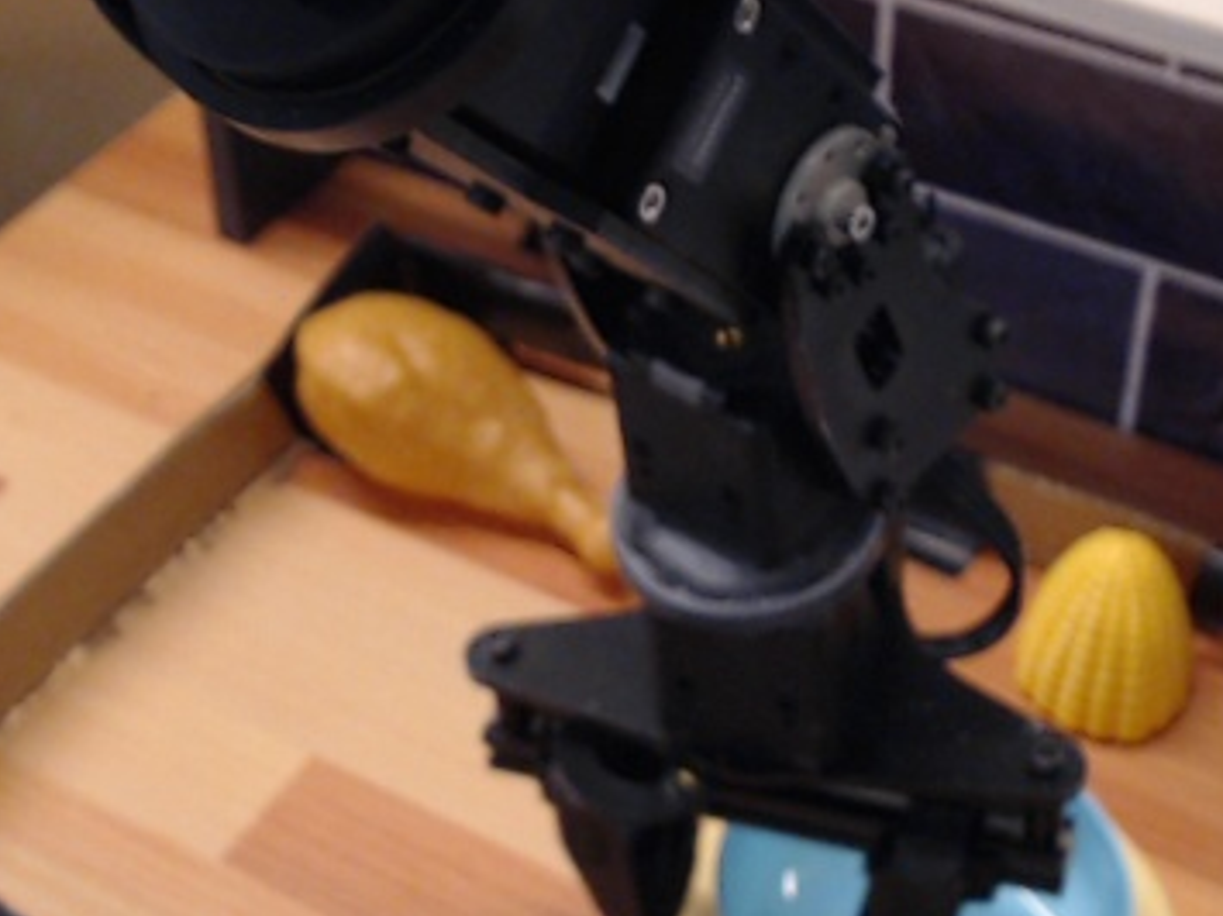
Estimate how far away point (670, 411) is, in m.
0.281
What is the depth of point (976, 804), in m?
0.340
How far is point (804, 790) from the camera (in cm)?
34.7
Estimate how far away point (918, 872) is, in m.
0.332
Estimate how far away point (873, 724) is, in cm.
33.3
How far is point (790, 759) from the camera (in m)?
0.326
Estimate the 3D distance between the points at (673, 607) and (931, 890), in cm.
7.2
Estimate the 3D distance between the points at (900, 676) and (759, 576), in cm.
5.6
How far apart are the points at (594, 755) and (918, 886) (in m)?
0.058
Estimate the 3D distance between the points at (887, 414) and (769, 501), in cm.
1.9
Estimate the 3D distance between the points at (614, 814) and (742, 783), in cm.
2.8
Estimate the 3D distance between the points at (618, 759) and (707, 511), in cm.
7.6
